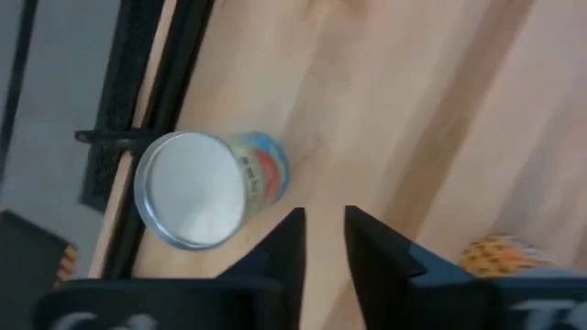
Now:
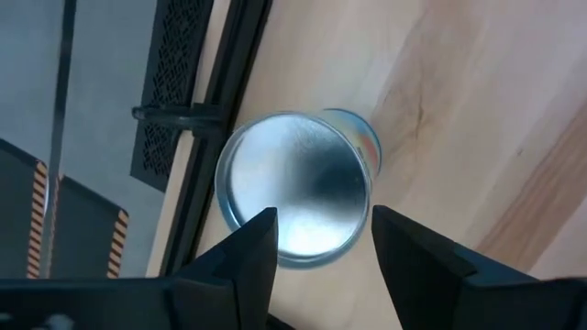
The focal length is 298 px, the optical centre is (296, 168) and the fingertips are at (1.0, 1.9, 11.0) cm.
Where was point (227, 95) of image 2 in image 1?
[162, 121]
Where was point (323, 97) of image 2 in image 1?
[243, 123]
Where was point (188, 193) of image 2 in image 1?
[124, 211]
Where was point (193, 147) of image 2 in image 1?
[131, 165]
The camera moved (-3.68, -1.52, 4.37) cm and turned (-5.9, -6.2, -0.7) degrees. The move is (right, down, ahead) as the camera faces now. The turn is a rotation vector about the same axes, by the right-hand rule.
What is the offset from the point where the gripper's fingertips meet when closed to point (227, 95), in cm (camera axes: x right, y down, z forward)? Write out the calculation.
Match in image 1: (162, 121)
Lens distortion: small
Corrected for the turn = (162, 121) rotated by (5.9, 6.2, 0.7) degrees = (197, 90)
Disparity in x = 197 - 227 = -30 px
Pixels from centre = 197 - 296 = -99 px
Depth = (focal length * move right - pixels from centre * move ahead) / disparity = (298 * (-3.68) - (-99) * 4.37) / (-30) = (-1096.64 - (-432.63)) / (-30) = -664.01 / (-30) = 22.1 cm
Right of the camera = (x - centre x) * depth / focal length = (227 - 296) * 22.1 / 298 = -5.1 cm
Down from the camera = (y - centre y) * depth / focal length = (95 - 168) * 22.1 / 298 = -5.4 cm
Offset = (right, down, depth) - fingertips = (-5.1, -5.4, 22.1) - (1.0, 1.9, 11.0) = (-6.1, -7.3, 11.1) cm
Is that point where the fingertips would close? no
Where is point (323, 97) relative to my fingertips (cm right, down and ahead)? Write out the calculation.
Match in image 1: (243, 123)
Lens distortion: small
Corrected for the turn = (243, 123) rotated by (5.9, 6.2, 0.7) degrees = (276, 91)
Disparity in x = 276 - 323 = -47 px
Pixels from centre = 276 - 296 = -20 px
Depth = (focal length * move right - pixels from centre * move ahead) / disparity = (298 * (-3.68) - (-20) * 4.37) / (-47) = (-1096.64 - (-87.4)) / (-47) = -1009.24 / (-47) = 21.5 cm
Right of the camera = (x - centre x) * depth / focal length = (323 - 296) * 21.5 / 298 = 1.9 cm
Down from the camera = (y - centre y) * depth / focal length = (97 - 168) * 21.5 / 298 = -5.1 cm
Offset = (right, down, depth) - fingertips = (1.9, -5.1, 21.5) - (1.0, 1.9, 11.0) = (0.9, -7.0, 10.5) cm
Is that point where the fingertips would close? no
